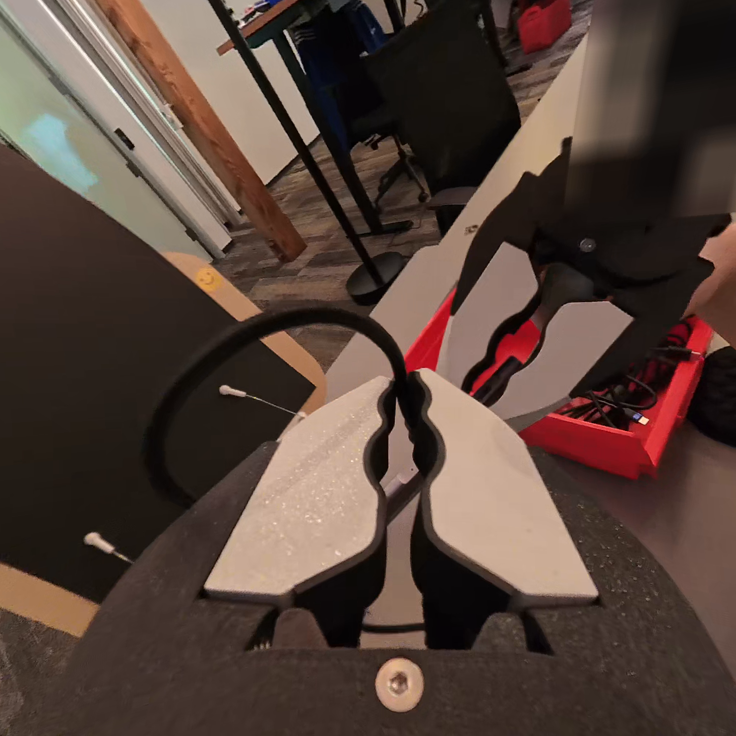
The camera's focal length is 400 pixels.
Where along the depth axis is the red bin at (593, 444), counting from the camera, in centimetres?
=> 35.4 centimetres
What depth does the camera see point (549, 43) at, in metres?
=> 3.804 metres
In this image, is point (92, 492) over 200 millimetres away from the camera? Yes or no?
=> yes
